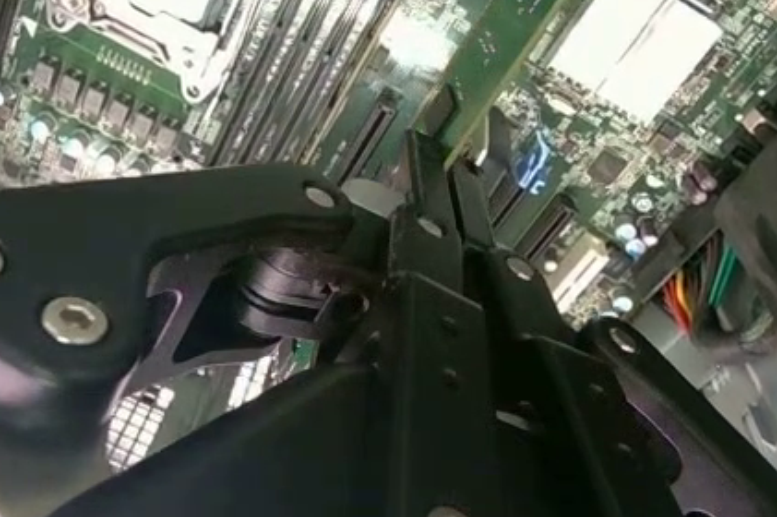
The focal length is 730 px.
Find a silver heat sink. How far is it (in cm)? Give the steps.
Pixel: (624, 30)
Endpoints: (582, 9), (689, 78)
Span in pixels = √((689 - 582)² + (78 - 9)²) = 127 px
Actual span ≈ 4.5 cm
Depth = focal length · actual span / span in pixels = 730 · 4.5 / 127 = 25.9 cm
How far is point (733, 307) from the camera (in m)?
0.252
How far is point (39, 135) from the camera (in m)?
0.297
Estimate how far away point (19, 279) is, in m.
0.072
